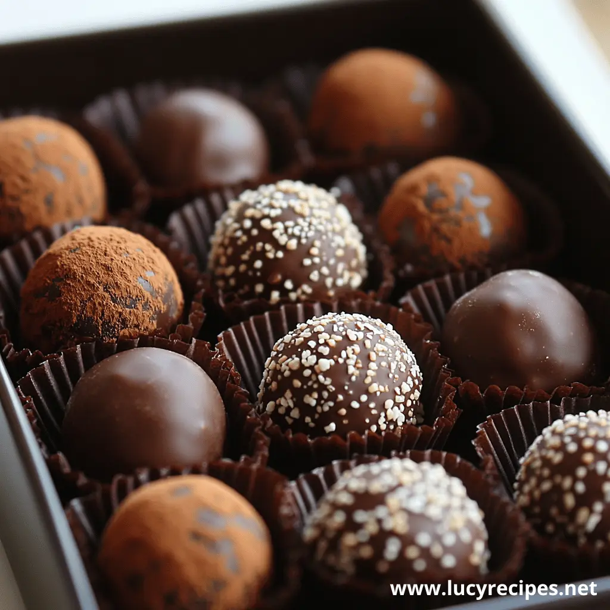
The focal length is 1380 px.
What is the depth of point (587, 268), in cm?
28.6
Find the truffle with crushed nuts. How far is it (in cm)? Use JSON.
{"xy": [397, 527], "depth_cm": 21.2}
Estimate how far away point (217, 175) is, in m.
0.312
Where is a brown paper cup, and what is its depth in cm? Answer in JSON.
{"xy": [82, 357], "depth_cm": 25.1}
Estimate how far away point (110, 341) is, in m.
0.250
